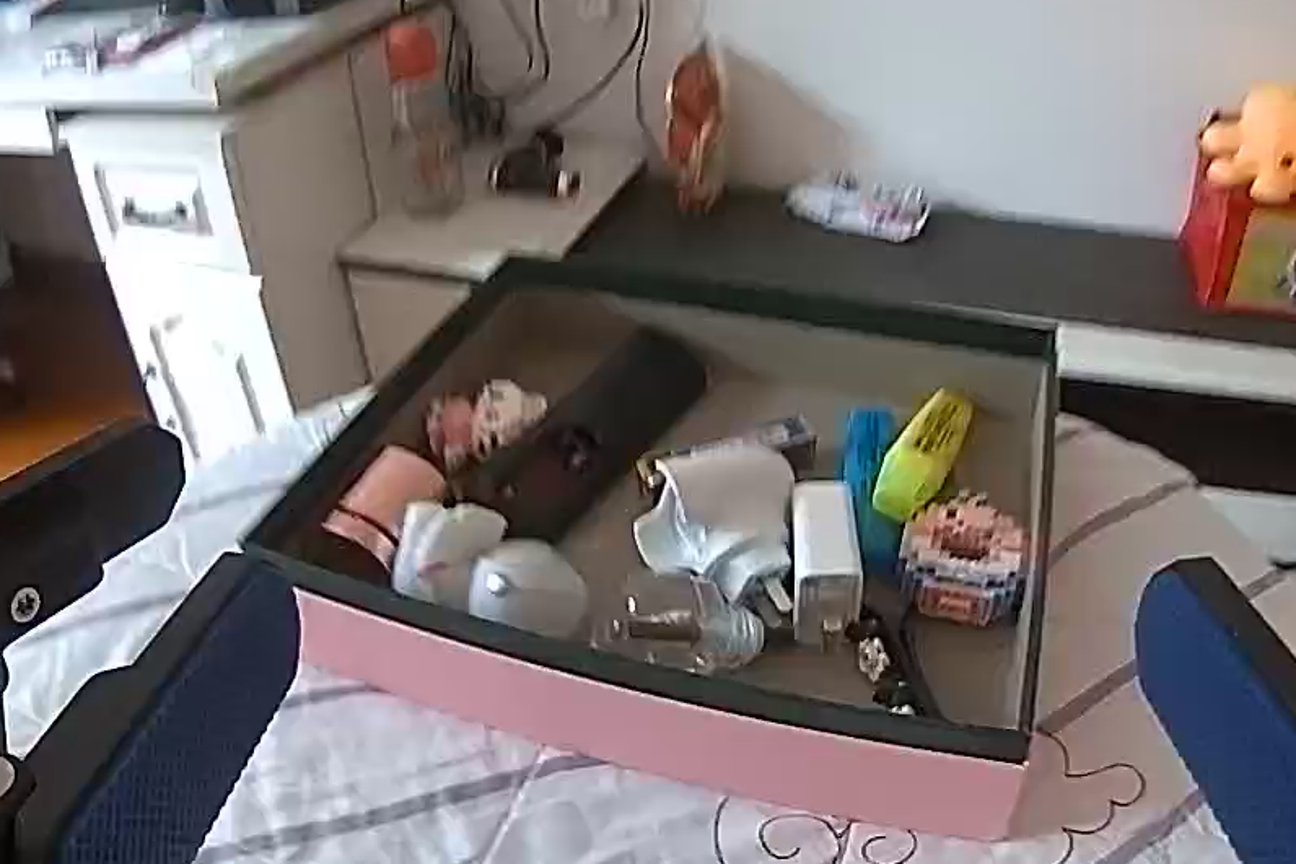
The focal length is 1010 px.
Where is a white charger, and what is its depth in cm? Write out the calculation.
Pixel: (824, 532)
Opposite edges: (823, 482), (829, 638)
Apparent size = sqrt((829 - 823)^2 + (638 - 482)^2) = 156 px
True size: about 5.9 cm
Distance from the camera = focal length * true size / apparent size = 1010 * 5.9 / 156 = 38.2 cm
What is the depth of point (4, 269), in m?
2.003
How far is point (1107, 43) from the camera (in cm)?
125.6
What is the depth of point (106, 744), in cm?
7.1
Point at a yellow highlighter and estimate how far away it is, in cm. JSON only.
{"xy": [930, 451], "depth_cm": 41.8}
